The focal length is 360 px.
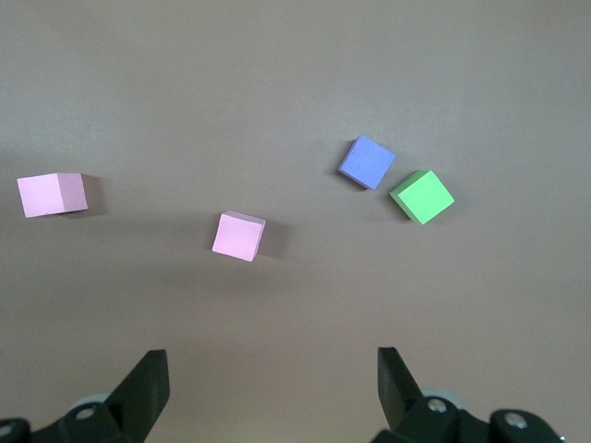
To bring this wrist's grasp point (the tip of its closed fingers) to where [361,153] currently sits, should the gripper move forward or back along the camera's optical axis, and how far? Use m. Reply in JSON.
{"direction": "forward", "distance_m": 0.349}

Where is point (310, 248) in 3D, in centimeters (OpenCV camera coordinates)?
(2.2, 4.3, 59.4)

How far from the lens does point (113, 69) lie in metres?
0.565

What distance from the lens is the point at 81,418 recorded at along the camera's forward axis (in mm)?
100

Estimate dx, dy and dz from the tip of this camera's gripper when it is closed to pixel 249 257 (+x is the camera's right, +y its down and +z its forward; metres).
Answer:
(-0.061, -0.009, 0.371)

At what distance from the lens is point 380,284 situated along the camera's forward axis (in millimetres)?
599

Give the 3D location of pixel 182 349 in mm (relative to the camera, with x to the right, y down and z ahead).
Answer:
(-202, 222, 623)

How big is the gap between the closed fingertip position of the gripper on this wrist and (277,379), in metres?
0.510

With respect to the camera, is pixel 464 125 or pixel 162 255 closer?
pixel 464 125

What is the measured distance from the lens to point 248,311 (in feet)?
2.005

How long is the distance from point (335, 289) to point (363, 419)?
0.245 m

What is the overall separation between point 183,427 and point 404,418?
67.1 cm

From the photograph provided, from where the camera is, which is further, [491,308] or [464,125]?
[491,308]

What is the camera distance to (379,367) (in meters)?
0.144

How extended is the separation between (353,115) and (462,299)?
35.4cm

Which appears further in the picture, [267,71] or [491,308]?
[491,308]

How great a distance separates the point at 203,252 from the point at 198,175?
0.419 feet

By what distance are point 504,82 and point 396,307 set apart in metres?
0.397

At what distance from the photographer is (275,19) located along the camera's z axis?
549 millimetres

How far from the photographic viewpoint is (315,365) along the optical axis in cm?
62.0

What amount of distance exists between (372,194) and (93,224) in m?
0.468

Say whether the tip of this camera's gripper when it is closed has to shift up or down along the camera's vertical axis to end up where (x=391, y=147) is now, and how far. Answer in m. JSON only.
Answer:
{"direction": "up", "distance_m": 0.181}

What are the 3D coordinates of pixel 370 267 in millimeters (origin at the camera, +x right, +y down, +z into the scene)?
(122, 74, 595)

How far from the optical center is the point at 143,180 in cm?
58.6

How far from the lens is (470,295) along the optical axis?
0.596 meters
